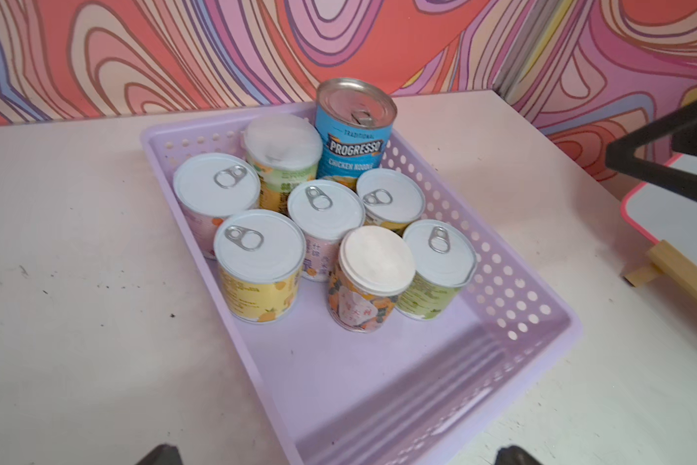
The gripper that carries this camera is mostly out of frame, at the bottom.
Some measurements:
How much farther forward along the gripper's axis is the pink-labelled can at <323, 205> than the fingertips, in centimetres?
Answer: 25.0
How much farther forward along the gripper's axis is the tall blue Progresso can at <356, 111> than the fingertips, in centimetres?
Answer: 30.5
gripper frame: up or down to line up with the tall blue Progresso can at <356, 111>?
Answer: up
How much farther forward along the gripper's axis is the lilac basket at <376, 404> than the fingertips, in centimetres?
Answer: 14.4
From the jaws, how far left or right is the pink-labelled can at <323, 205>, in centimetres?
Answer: 1.3 left
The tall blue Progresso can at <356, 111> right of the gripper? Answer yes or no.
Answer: Yes.
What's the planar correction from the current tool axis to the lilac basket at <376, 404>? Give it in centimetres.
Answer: 3.4 right, 13.0 down
